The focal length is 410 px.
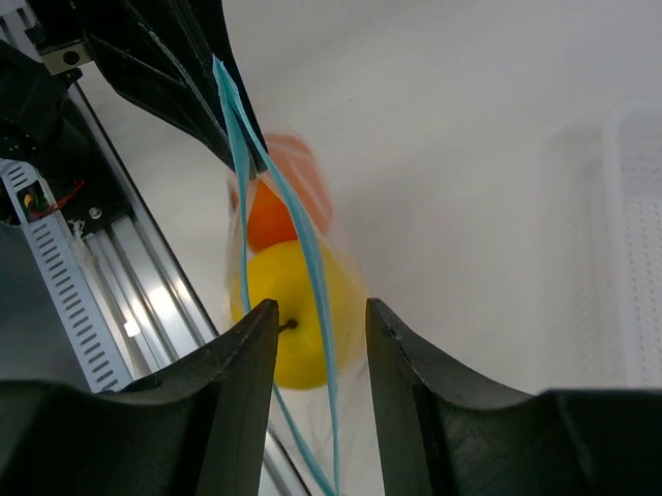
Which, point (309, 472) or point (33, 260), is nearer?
point (309, 472)

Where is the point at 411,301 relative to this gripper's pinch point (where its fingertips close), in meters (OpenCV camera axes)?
(0.084, 0.030, 0.260)

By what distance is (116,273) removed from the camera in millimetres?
440

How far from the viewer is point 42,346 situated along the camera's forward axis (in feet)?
1.373

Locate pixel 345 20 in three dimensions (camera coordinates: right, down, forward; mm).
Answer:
(20, -312, 542)

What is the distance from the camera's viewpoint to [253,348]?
99 mm

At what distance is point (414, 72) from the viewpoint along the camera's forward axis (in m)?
0.504

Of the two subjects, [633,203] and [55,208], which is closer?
[633,203]

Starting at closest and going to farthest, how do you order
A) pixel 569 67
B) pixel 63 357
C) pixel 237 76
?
pixel 237 76, pixel 63 357, pixel 569 67

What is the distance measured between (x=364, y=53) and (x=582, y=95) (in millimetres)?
270

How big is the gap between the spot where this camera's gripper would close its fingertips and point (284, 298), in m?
0.040

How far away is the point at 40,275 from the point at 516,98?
1.923 feet

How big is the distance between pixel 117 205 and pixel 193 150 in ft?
0.356

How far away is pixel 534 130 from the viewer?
1.529 feet

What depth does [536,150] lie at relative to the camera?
17.99 inches

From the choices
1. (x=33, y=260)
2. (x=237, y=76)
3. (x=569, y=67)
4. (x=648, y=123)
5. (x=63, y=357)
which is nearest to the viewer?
(x=237, y=76)

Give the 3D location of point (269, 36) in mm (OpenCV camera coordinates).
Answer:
(-82, -289, 540)

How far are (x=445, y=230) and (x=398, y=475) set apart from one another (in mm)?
371

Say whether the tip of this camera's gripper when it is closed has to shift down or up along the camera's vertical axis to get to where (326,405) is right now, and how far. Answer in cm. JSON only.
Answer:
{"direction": "down", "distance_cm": 12.6}

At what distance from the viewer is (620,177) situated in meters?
0.328

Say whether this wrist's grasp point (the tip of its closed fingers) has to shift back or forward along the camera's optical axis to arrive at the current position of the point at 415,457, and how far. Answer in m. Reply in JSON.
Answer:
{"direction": "back", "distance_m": 0.081}

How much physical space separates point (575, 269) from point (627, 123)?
0.468 ft

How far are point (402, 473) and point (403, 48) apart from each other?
21.32 inches

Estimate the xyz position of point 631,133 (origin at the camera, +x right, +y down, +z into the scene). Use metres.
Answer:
(0.277, -0.108, 0.369)

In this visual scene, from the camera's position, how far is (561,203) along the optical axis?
1.421 feet

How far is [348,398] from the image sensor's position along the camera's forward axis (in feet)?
1.253

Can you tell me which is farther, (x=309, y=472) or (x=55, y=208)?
(x=55, y=208)
